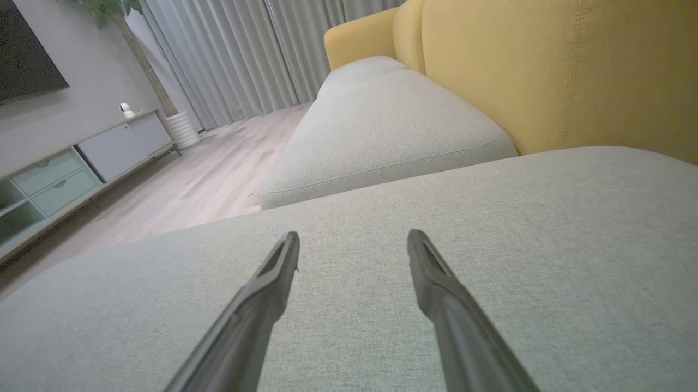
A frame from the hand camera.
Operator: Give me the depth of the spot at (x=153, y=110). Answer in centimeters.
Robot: 252.5 centimeters
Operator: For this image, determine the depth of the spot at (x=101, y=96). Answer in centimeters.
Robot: 231.4 centimeters
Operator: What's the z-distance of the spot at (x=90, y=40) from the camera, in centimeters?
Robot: 226.5 centimeters
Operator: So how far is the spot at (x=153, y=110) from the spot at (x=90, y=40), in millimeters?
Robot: 769 millimeters
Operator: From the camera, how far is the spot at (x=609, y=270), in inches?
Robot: 7.4 inches
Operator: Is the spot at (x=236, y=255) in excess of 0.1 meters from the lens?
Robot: Yes
